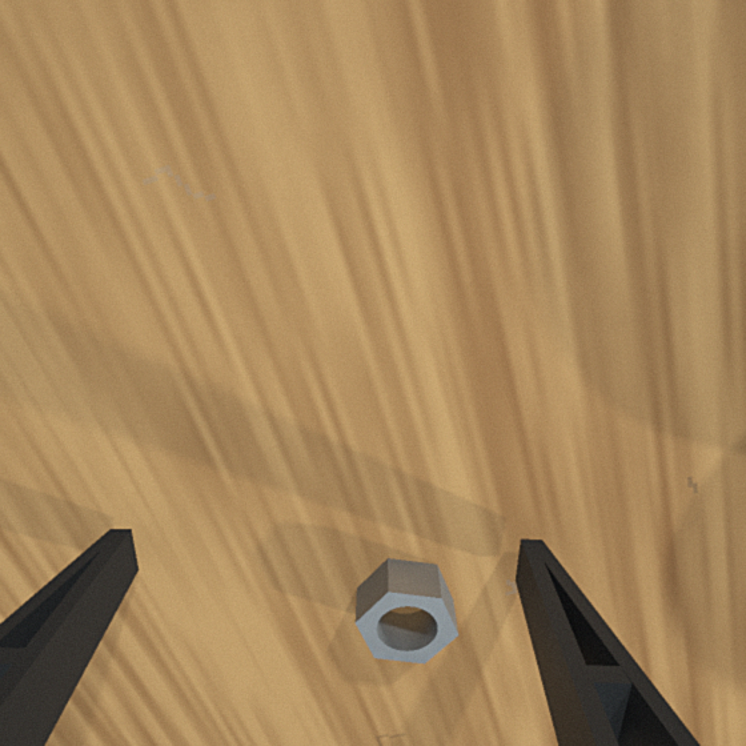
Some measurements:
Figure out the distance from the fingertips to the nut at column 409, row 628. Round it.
2 centimetres
